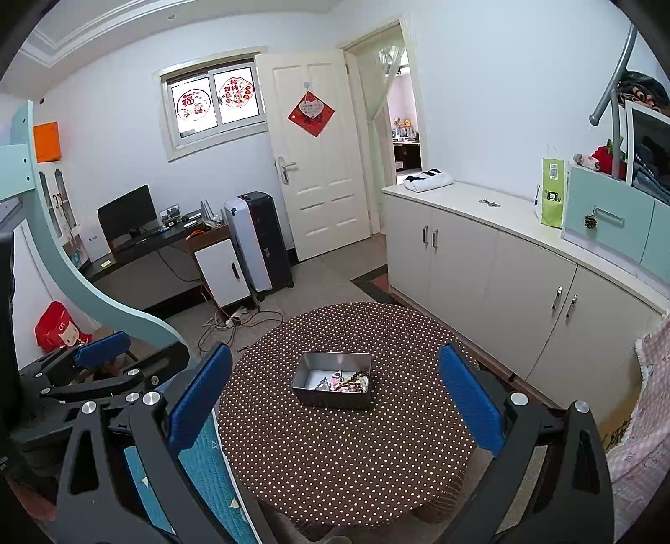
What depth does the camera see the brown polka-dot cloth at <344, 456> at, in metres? About 0.36 metres.
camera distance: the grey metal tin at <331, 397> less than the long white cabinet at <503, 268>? Yes.
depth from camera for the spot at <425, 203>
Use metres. About 1.21 metres.
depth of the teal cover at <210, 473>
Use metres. About 0.52 metres.
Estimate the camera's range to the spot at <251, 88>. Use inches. About 70 inches.
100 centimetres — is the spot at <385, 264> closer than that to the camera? No.
